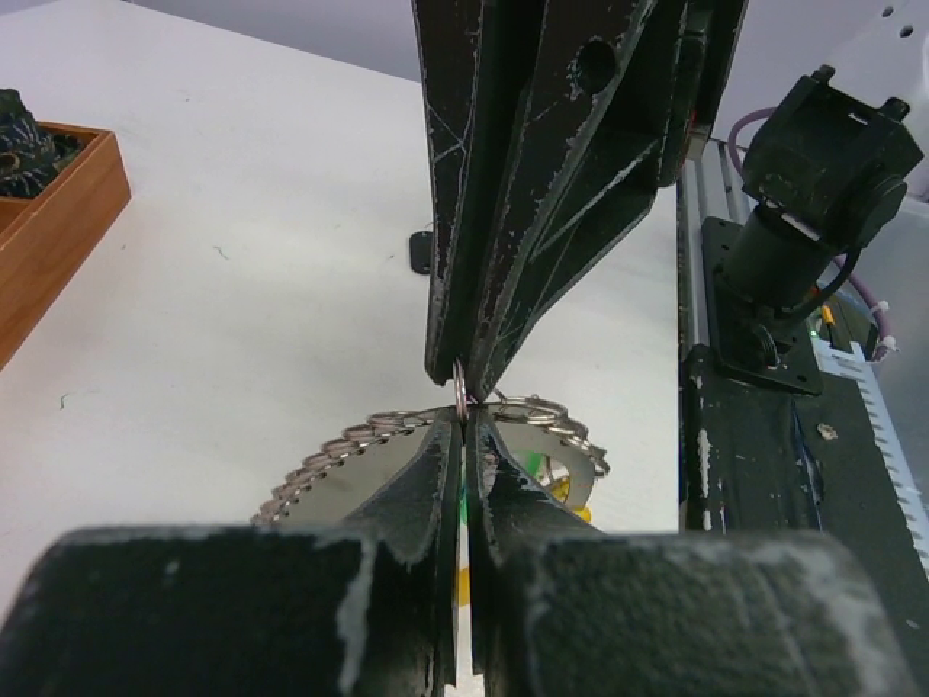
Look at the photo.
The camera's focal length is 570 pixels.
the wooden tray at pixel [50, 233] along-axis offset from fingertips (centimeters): 16.5
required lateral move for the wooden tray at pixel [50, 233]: left
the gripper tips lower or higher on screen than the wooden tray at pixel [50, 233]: lower
